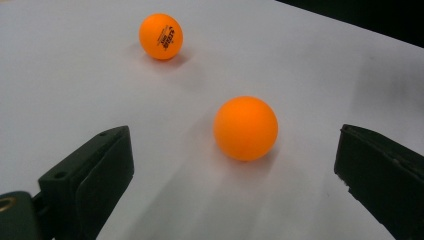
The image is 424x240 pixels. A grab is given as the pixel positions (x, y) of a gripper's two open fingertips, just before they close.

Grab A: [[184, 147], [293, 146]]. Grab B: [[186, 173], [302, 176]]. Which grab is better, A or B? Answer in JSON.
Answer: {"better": "A", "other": "slips"}

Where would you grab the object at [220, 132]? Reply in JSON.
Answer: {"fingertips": [[180, 140], [295, 144]]}

